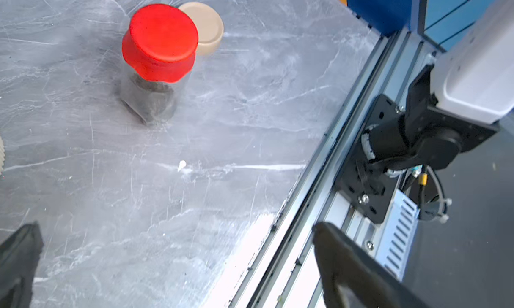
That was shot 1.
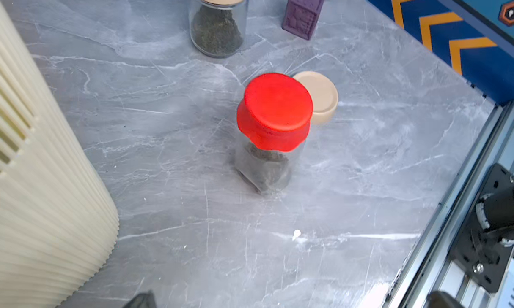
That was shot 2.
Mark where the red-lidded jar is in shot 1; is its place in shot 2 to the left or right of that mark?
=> right
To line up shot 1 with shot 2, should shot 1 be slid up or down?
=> down
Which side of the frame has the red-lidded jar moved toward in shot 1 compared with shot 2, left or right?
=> left
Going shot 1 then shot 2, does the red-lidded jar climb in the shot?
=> no
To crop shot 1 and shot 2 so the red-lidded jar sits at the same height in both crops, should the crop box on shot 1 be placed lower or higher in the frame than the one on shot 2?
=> higher
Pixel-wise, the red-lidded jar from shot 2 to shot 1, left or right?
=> left
